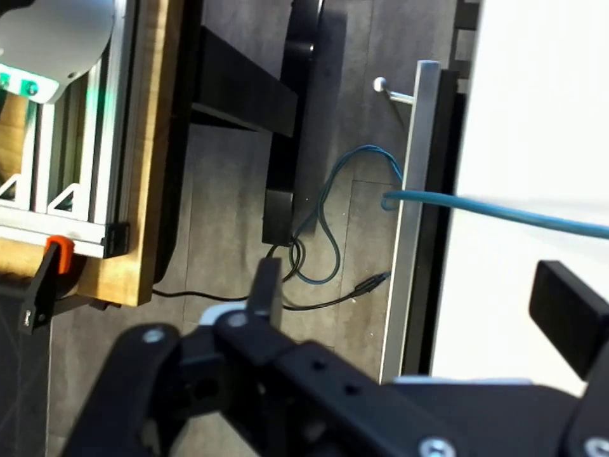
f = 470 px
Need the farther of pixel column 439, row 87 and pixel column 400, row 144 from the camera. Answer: pixel column 400, row 144
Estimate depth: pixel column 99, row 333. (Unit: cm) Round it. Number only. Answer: 157
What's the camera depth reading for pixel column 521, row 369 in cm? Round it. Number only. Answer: 34
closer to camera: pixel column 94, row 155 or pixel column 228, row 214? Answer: pixel column 94, row 155
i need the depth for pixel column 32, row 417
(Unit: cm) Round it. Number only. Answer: 156
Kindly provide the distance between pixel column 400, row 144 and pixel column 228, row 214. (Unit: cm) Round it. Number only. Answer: 54
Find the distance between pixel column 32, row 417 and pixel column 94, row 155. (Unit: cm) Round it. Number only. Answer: 142
